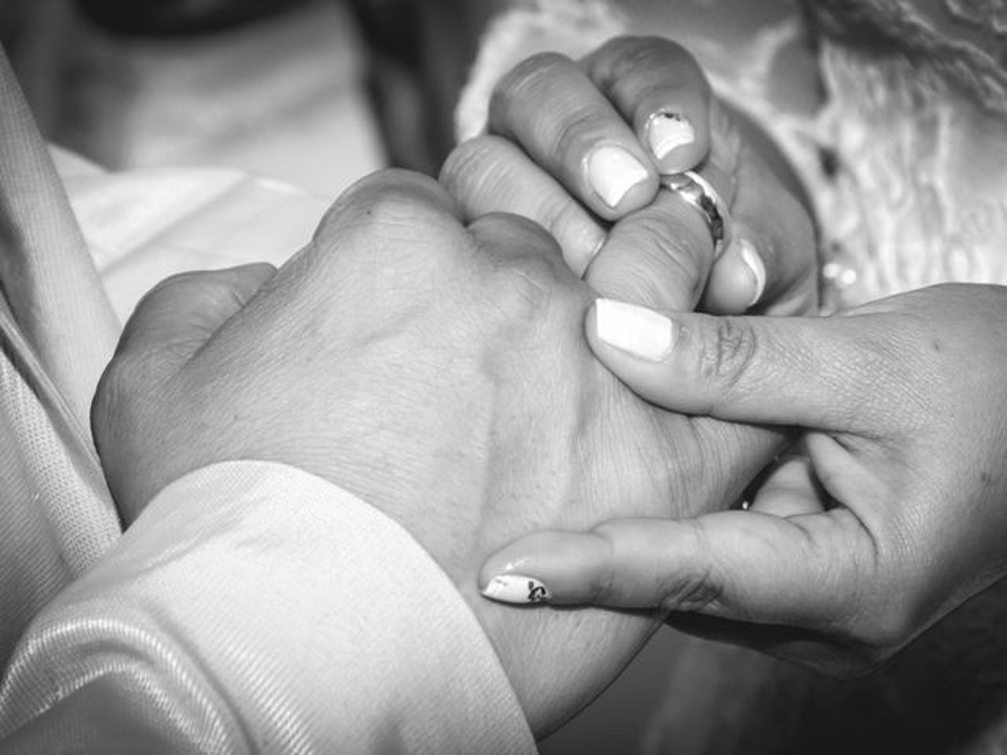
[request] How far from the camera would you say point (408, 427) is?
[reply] 256 millimetres.
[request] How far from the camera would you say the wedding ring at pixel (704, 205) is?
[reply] 312 millimetres.
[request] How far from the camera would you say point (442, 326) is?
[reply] 266 millimetres.
